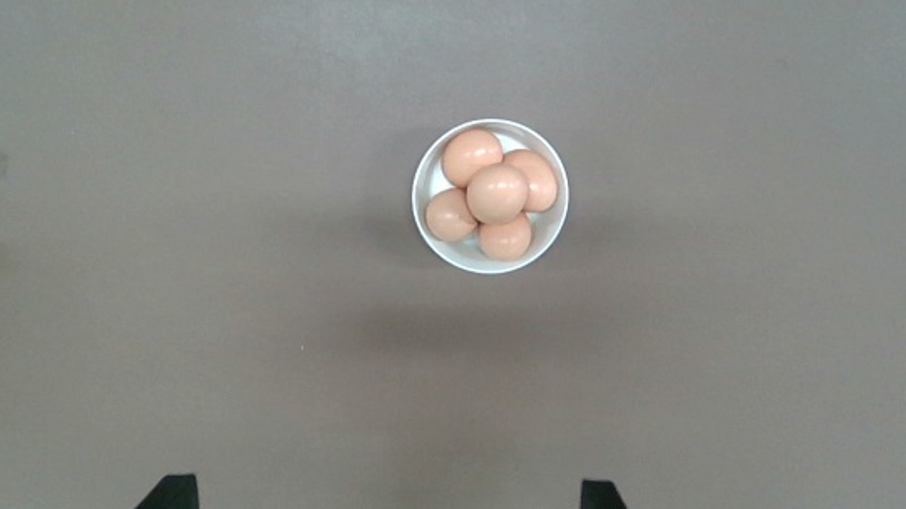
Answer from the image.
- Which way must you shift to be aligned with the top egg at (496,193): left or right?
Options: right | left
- right
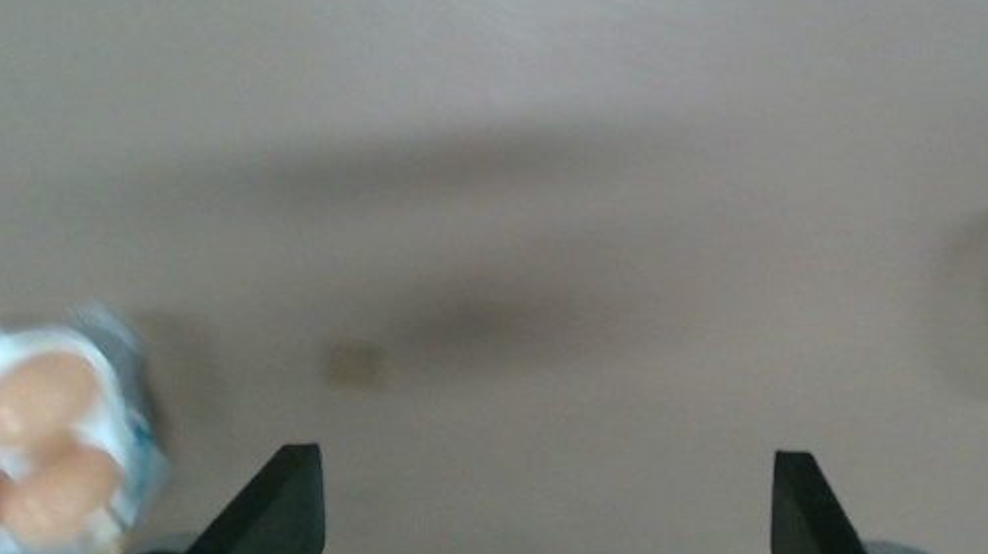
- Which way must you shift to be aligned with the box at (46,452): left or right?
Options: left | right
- left
